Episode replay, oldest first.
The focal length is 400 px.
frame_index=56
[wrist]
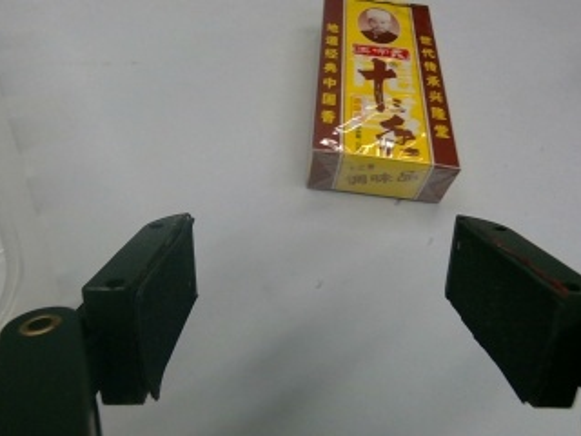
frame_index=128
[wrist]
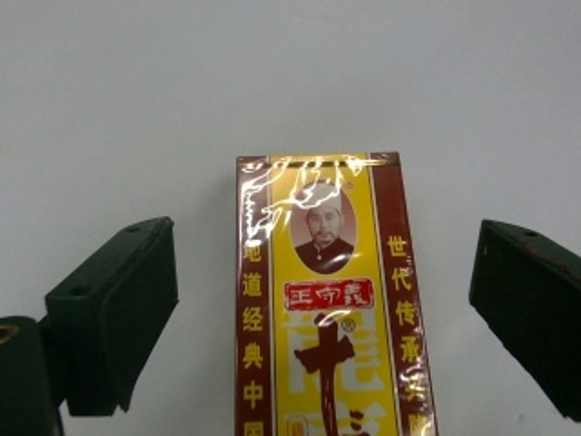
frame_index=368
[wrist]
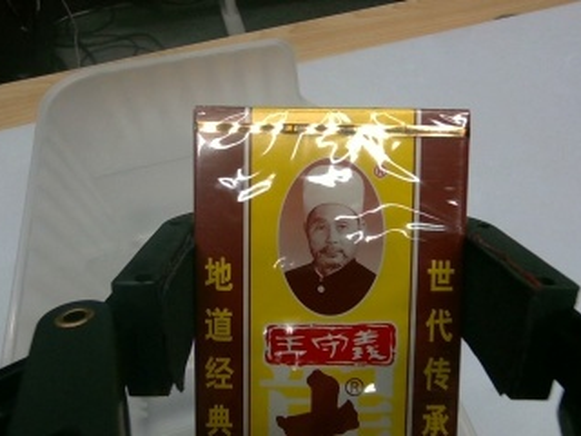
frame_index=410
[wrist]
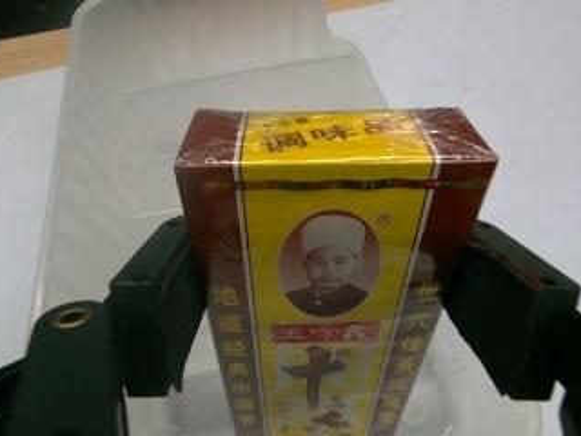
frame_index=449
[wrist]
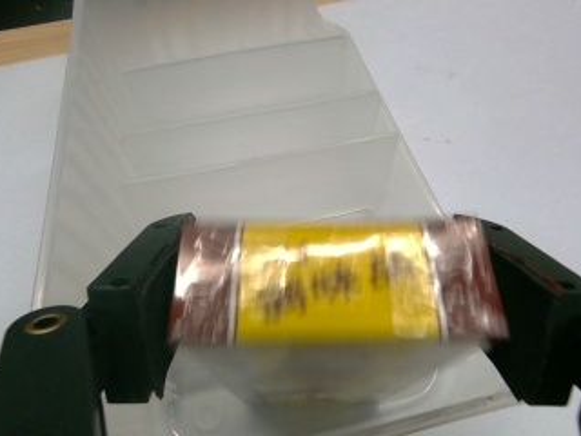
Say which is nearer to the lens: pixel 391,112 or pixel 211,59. pixel 211,59
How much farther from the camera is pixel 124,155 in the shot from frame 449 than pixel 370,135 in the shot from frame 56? 2.9cm
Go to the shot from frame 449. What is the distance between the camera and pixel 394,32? 32.5cm
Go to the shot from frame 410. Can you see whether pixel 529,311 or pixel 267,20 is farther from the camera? pixel 267,20
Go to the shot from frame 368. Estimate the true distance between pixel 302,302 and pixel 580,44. 40.7cm
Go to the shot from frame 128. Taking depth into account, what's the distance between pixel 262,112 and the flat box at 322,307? 9.4cm
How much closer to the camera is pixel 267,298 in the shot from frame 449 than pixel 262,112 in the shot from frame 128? 10.3cm
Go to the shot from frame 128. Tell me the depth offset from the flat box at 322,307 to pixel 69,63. 5.9cm
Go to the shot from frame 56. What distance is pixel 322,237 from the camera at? 16.0cm
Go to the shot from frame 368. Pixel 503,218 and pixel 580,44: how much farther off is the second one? 9.7cm
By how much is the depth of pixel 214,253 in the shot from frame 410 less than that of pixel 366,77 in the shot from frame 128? 10.5cm
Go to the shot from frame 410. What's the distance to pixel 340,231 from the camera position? 7.4cm
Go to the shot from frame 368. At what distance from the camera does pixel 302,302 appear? 7.6cm
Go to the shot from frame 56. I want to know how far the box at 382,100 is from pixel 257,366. 11.9cm
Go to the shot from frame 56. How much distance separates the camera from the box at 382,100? 17.0cm
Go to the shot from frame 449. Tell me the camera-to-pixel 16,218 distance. 23.2cm
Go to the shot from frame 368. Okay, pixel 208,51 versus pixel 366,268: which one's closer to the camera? pixel 366,268
